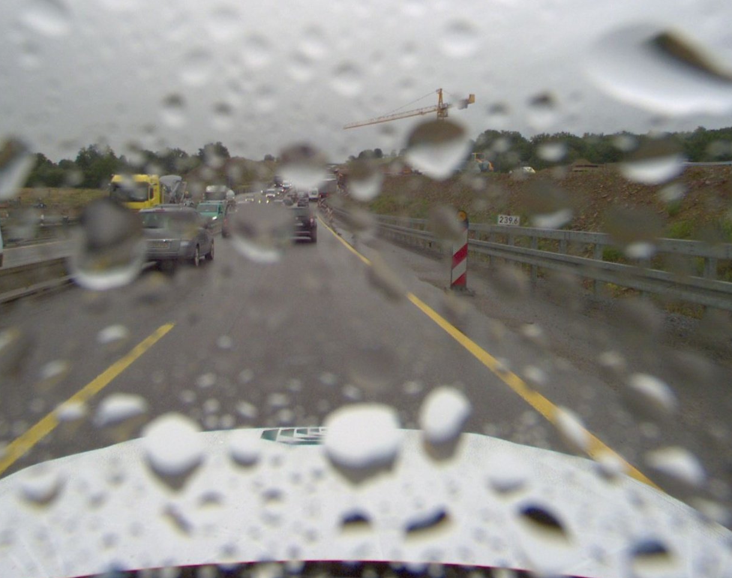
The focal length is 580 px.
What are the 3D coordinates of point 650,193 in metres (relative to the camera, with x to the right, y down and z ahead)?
(10.27, -3.56, 22.41)

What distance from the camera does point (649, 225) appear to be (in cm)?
1994

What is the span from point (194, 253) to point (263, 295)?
5.03 meters

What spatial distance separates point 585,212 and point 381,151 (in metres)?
10.2

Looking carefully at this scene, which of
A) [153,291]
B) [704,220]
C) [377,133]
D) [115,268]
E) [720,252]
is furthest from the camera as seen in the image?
[377,133]

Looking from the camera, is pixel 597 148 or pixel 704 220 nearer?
pixel 597 148

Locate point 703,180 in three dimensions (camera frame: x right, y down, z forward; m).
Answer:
(10.95, -3.63, 20.21)

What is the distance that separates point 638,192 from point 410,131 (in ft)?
51.6

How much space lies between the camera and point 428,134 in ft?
34.5

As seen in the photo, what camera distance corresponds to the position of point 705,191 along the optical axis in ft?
65.0

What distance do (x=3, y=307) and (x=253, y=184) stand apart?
16.3 metres

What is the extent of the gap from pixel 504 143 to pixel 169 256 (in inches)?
321

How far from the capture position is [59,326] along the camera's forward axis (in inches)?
294

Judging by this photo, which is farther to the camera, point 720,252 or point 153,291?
point 153,291

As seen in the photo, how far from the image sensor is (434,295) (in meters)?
10.9

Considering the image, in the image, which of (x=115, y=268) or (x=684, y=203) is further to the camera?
(x=684, y=203)

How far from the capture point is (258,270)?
47.6ft

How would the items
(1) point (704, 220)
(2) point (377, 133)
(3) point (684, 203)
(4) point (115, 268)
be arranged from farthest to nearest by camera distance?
(2) point (377, 133)
(3) point (684, 203)
(1) point (704, 220)
(4) point (115, 268)

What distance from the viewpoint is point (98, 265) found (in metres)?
13.6

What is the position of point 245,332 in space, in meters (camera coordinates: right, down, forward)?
(-1.54, 0.53, 7.28)

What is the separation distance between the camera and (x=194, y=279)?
13.8 metres

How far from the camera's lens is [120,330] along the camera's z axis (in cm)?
722

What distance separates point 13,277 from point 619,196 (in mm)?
21580
